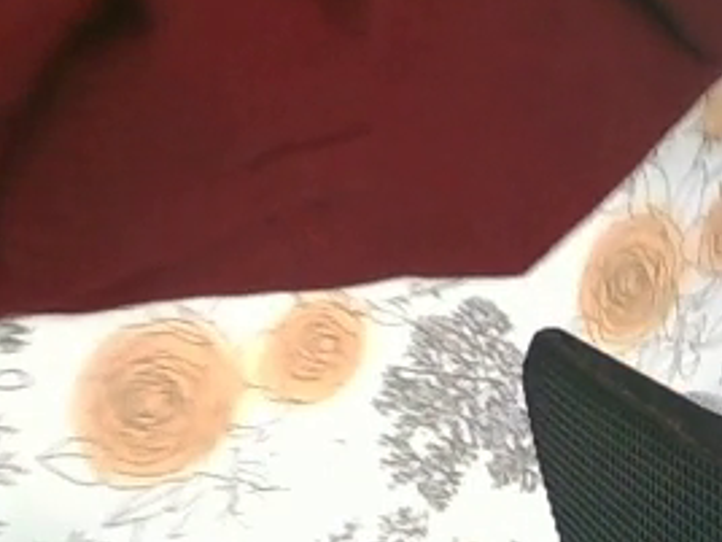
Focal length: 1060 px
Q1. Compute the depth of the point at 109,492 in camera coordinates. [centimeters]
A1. Approximately 23.4 centimeters

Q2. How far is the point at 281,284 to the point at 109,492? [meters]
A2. Approximately 0.061 meters

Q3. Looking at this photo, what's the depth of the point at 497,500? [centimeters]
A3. Approximately 30.5 centimeters

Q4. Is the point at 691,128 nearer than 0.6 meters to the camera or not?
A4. Yes

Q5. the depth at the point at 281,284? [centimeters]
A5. Approximately 24.2 centimeters

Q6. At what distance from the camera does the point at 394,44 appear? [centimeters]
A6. Approximately 23.8 centimeters

